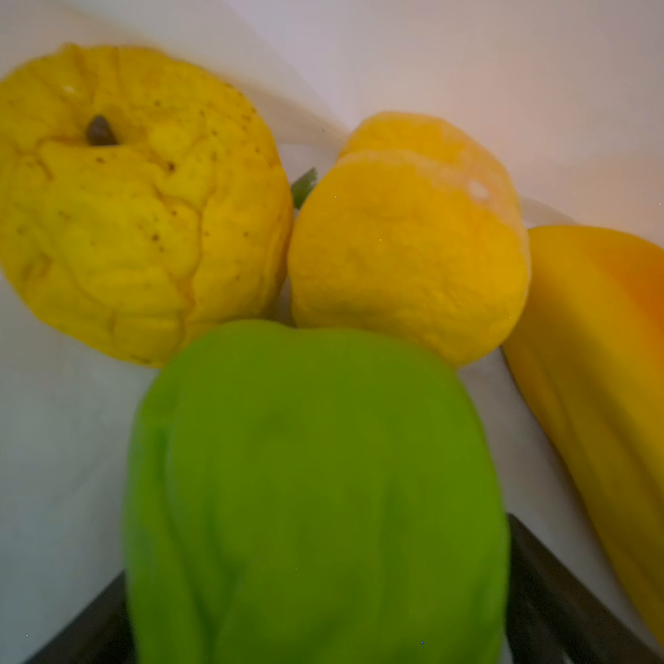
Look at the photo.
**Give the lateral move that would center the gripper on the wrinkled yellow round fruit. In centimetres, please. Positive means right.**
-3.8

**In the robot's wrist image, does the tool tip move up or down to aim at the wrinkled yellow round fruit?**
up

**How far is it, along the gripper's heading, from the fingertips to the wrinkled yellow round fruit (centimetres)?**
1.1

